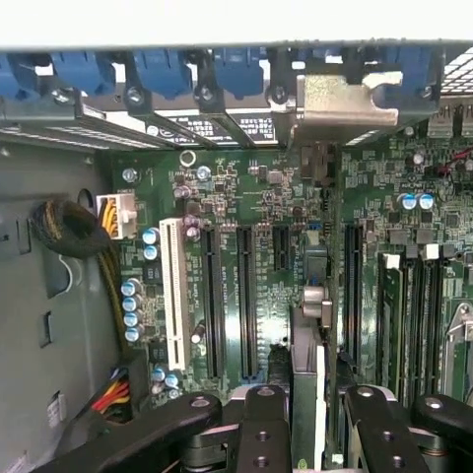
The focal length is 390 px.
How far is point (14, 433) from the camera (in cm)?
15.0
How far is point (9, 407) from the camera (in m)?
0.15
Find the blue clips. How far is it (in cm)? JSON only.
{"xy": [162, 75], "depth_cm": 9.6}
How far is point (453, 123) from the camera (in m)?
0.21
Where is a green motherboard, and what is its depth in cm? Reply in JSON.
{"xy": [272, 187], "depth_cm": 22.0}
